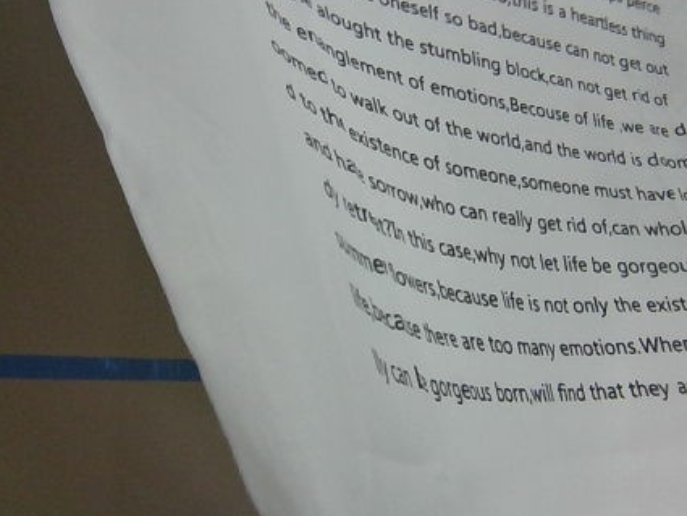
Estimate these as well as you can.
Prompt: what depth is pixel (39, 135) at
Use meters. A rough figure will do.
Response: About 0.32 m.

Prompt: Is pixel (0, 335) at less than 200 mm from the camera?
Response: No.

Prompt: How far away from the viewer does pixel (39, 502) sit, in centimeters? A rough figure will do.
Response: About 32 cm.

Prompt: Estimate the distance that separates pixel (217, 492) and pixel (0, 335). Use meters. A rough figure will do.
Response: About 0.12 m.

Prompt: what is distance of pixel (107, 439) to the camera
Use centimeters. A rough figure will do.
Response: About 33 cm.

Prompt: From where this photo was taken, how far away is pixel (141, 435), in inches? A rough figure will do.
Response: About 13 in.

